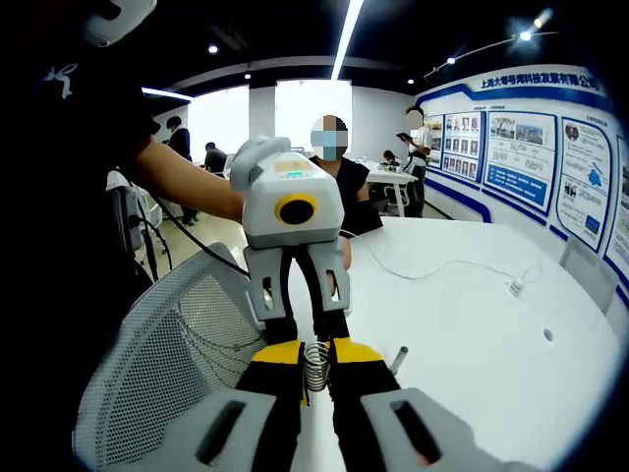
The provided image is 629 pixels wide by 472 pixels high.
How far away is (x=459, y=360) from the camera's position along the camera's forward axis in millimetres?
236

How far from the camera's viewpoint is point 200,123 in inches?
151.11

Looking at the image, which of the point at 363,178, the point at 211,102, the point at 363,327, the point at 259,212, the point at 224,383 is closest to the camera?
the point at 259,212

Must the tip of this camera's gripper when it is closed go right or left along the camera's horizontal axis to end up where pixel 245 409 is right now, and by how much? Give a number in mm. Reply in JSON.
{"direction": "left", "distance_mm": 25}

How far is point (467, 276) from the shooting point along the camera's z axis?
1.429ft

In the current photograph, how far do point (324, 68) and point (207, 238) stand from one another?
4.06 metres

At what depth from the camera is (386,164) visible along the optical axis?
2505 mm

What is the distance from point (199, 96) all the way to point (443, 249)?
5.77 metres

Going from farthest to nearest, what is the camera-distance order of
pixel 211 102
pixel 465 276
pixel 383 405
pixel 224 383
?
pixel 211 102
pixel 465 276
pixel 224 383
pixel 383 405

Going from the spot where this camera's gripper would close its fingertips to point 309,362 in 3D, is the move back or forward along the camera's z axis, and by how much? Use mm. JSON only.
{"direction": "back", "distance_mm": 19}

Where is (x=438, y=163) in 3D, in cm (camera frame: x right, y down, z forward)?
(228.2, -150.5, 323.3)

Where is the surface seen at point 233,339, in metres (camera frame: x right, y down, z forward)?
(-0.127, 0.145, 0.268)

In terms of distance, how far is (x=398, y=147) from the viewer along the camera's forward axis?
161.08 inches

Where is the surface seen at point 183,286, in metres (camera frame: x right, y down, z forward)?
(-0.169, 0.054, 0.216)

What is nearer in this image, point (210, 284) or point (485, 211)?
point (210, 284)

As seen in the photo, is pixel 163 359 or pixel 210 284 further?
pixel 210 284

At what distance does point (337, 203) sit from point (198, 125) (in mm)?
5544

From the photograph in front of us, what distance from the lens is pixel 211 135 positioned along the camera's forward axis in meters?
3.97

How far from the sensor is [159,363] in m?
0.15

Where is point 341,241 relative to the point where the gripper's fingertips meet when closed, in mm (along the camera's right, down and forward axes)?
(16, -63, 53)

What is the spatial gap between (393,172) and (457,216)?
1.59 meters

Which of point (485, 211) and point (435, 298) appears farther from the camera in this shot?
point (485, 211)

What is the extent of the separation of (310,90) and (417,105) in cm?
244.0

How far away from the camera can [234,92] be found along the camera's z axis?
3575mm

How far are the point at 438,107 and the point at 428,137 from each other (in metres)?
1.66

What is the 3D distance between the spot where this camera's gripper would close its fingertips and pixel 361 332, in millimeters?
217

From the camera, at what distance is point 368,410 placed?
0.04 metres
